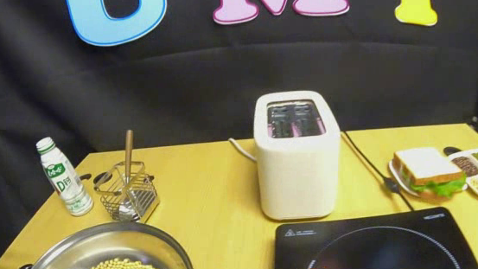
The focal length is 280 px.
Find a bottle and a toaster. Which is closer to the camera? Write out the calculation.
Bottle: pixel (75, 196), depth ≈ 53.6 cm
Toaster: pixel (294, 118), depth ≈ 44.2 cm
Compare the depths: 44.2 < 53.6
Closer to the camera: toaster
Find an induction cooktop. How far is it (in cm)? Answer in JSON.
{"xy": [402, 255], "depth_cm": 29.4}
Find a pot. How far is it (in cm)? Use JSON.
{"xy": [117, 240], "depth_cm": 39.0}
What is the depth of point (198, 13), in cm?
65.0
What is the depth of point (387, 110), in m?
0.781
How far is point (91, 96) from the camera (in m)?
0.766
